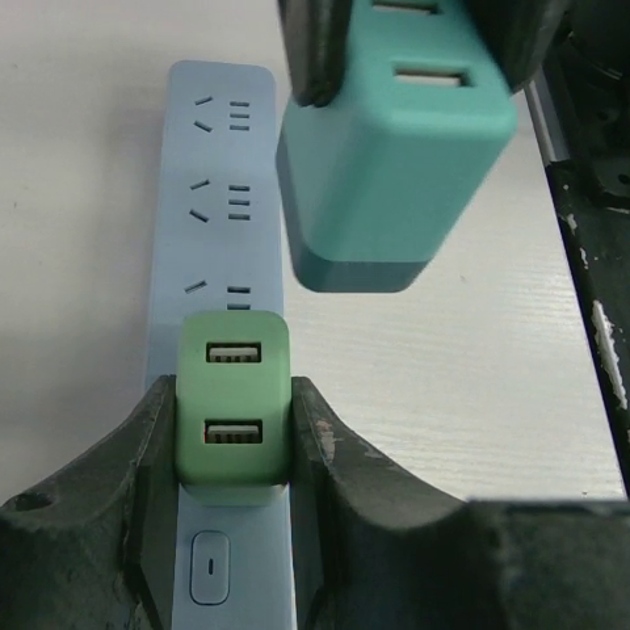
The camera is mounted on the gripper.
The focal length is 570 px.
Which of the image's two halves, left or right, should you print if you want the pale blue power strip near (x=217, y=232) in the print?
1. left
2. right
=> 1
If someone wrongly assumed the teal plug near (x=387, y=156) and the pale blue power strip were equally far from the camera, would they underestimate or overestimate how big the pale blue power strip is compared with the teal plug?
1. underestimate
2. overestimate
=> 1
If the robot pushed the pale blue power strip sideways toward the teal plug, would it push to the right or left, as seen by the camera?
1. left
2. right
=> 2
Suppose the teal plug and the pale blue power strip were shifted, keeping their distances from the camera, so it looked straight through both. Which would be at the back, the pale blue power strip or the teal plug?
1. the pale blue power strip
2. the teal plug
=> 1
